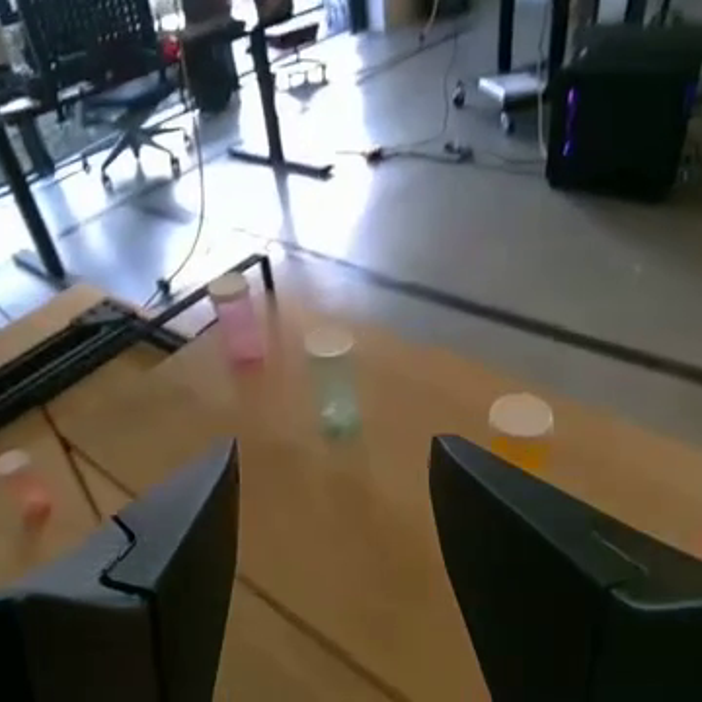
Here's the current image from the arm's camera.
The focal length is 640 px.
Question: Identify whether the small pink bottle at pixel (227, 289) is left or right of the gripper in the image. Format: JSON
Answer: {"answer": "left"}

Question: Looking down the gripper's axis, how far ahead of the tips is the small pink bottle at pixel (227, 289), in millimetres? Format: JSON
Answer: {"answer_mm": 292}

